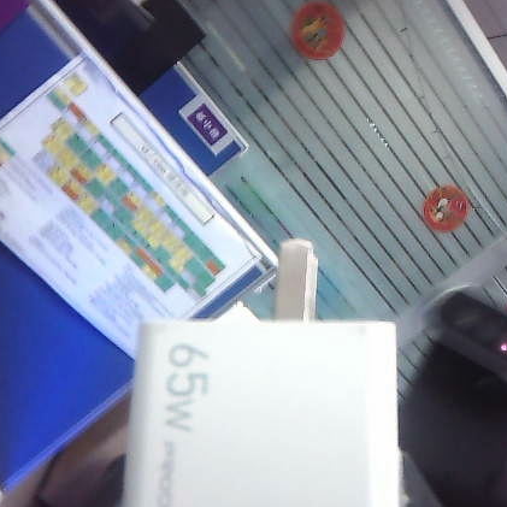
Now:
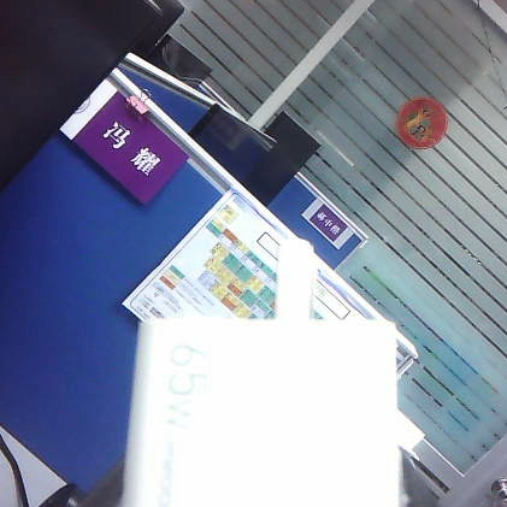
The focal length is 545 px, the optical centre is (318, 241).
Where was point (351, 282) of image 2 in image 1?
[224, 190]
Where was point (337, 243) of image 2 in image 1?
[215, 149]
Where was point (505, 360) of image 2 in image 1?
[366, 282]
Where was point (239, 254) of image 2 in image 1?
[86, 135]
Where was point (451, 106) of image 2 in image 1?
[349, 18]
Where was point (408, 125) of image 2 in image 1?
[304, 31]
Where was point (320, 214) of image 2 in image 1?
[200, 114]
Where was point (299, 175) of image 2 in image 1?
[179, 66]
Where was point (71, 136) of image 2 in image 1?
out of view
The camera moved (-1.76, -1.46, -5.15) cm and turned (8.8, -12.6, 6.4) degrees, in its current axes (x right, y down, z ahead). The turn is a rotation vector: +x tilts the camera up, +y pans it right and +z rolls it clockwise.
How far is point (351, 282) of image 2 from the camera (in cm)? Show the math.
In image 1: (224, 190)
Lens distortion: small
Corrected for the turn = (224, 190) rotated by (-8.8, 12.6, -6.4) degrees = (344, 278)
Parallax in x = 344 − 351 = -7 px, too small to triangulate
Depth ≈ 190.9 cm
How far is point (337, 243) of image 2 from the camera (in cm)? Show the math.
In image 1: (215, 149)
Lens distortion: small
Corrected for the turn = (215, 149) rotated by (-8.8, 12.6, -6.4) degrees = (332, 240)
Parallax in x = 332 − 337 = -5 px, too small to triangulate
Depth ≈ 183.5 cm
